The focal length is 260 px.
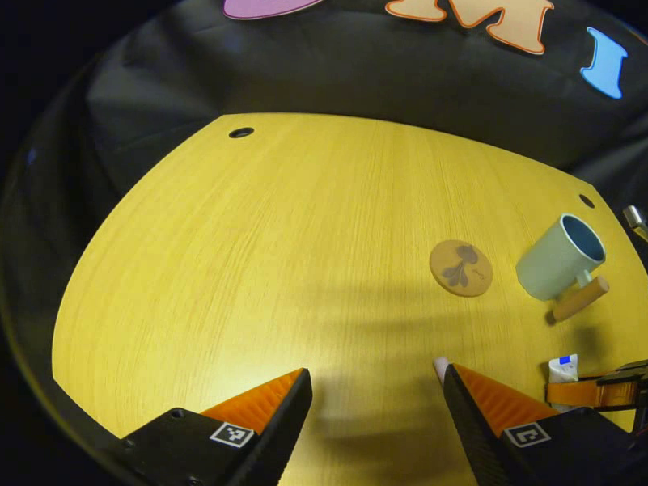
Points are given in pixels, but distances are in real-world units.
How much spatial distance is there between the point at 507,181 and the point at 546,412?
49.7 cm

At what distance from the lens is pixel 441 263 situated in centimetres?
26.3

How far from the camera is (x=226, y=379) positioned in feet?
0.601

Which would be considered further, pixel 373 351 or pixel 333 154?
pixel 333 154

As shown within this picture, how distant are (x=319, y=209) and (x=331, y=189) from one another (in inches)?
1.91

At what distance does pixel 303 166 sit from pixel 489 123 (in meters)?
0.489

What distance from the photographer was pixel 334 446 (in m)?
0.144

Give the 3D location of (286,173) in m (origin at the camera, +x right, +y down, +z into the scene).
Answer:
(-0.059, -0.119, 0.378)

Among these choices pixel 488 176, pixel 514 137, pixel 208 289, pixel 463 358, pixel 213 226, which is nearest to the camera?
pixel 463 358

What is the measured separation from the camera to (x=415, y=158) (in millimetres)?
427

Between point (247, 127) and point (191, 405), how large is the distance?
1.868 feet

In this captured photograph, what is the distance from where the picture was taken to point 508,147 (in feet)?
1.722

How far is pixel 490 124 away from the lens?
0.492m

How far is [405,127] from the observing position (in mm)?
540

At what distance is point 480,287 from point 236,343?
10.13 inches

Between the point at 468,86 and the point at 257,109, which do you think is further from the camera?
the point at 257,109

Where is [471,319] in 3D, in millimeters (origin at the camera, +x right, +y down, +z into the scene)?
(146, 86, 219)

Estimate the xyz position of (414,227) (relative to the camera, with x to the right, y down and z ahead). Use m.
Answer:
(0.110, -0.023, 0.304)

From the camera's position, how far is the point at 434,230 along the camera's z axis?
301 millimetres

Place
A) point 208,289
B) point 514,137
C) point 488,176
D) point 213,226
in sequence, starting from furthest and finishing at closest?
point 514,137, point 488,176, point 213,226, point 208,289

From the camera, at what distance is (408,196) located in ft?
1.133

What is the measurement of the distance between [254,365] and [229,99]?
686 mm
